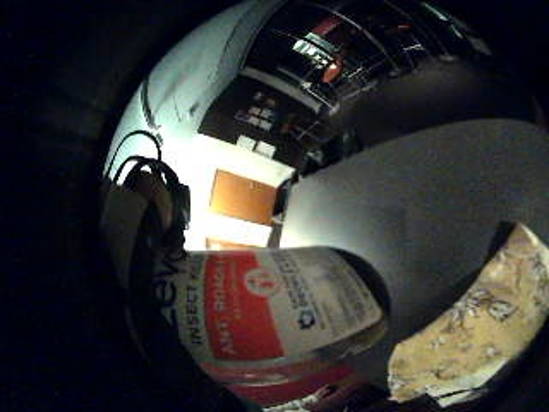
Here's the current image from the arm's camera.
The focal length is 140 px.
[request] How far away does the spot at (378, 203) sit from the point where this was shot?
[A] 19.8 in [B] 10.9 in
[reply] [B]
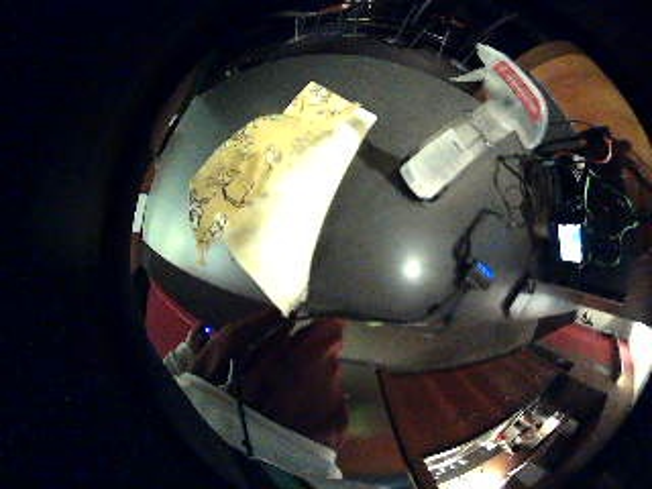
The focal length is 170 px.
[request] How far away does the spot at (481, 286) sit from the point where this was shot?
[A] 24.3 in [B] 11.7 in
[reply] [B]
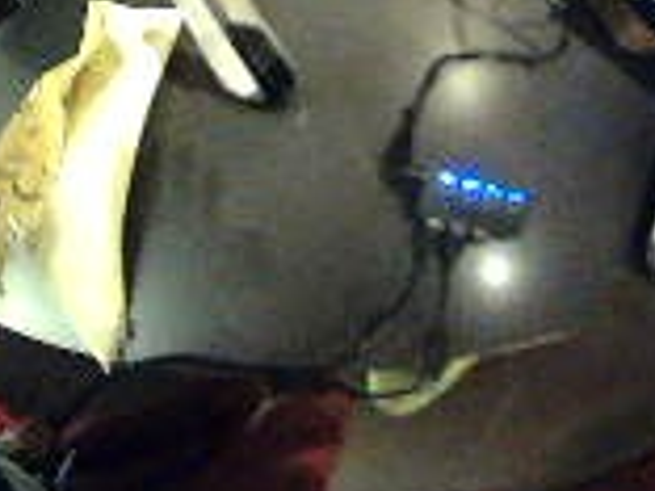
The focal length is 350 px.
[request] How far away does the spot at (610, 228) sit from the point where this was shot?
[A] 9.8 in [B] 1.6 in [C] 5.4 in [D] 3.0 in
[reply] [A]
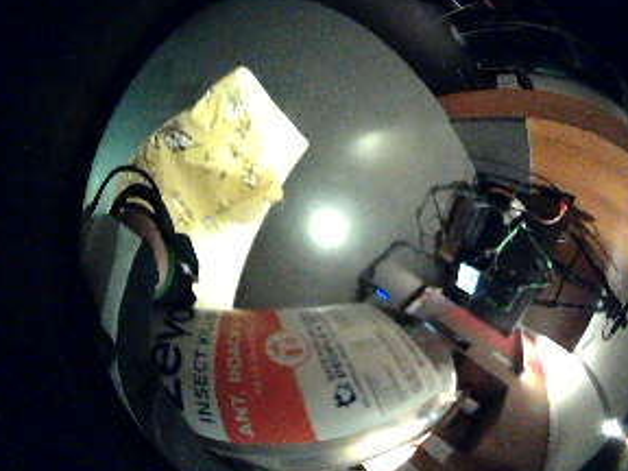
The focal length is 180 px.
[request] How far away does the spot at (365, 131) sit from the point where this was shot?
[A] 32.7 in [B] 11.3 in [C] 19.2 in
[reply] [B]
